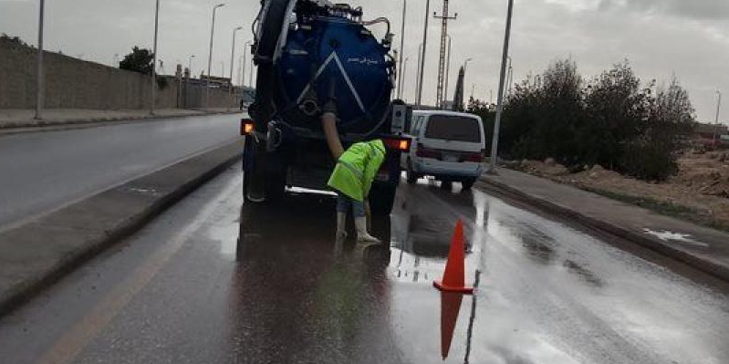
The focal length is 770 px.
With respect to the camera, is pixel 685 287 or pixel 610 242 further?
pixel 610 242

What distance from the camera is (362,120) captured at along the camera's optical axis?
1237 cm

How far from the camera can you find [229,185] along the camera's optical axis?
15961mm

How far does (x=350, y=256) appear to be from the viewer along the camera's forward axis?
900 centimetres

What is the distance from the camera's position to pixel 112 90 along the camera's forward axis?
57.2 meters

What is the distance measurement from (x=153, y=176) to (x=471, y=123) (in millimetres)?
8325

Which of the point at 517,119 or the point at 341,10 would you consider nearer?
the point at 341,10

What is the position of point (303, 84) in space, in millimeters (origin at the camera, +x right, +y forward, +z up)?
(-944, 11890, 1508)

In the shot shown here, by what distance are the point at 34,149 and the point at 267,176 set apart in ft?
33.9

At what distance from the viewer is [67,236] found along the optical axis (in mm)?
8221

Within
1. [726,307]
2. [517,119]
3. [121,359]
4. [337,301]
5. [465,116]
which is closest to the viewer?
[121,359]

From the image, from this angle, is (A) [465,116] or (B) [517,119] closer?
(A) [465,116]

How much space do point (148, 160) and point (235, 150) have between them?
570 cm

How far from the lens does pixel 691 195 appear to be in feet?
78.5

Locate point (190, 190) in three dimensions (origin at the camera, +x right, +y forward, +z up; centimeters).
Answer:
(-325, 1438, -15)

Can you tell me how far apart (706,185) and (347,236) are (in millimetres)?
21246

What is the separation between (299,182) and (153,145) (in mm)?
14429

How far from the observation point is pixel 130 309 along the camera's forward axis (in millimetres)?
6081

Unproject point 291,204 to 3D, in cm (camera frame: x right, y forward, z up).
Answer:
(-126, 1330, -39)

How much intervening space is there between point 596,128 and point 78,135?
19.0 m

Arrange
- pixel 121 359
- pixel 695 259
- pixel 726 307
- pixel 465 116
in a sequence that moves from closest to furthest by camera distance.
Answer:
pixel 121 359, pixel 726 307, pixel 695 259, pixel 465 116

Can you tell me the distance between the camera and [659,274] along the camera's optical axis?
9811mm

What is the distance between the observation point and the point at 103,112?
50707mm
